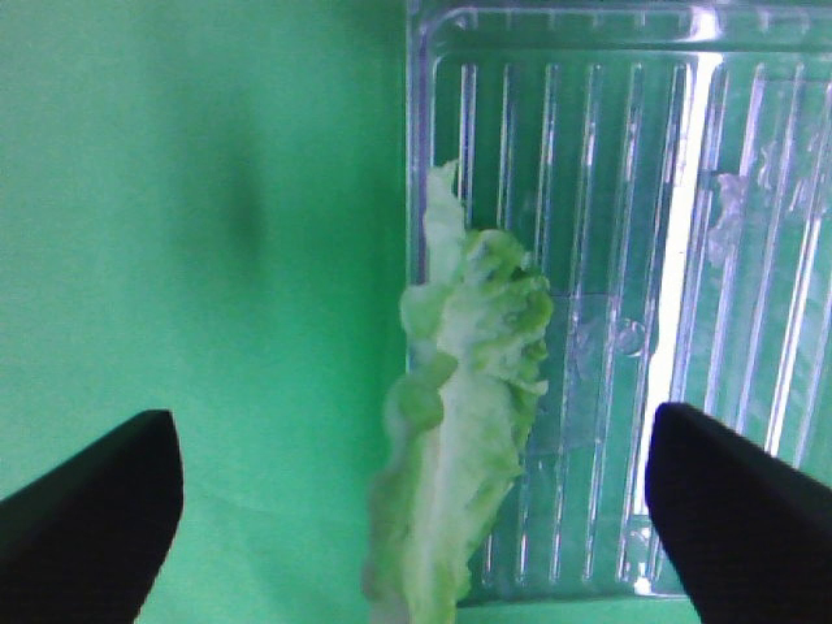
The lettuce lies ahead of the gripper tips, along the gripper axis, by 2.5 inches.
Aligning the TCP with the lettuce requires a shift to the right.
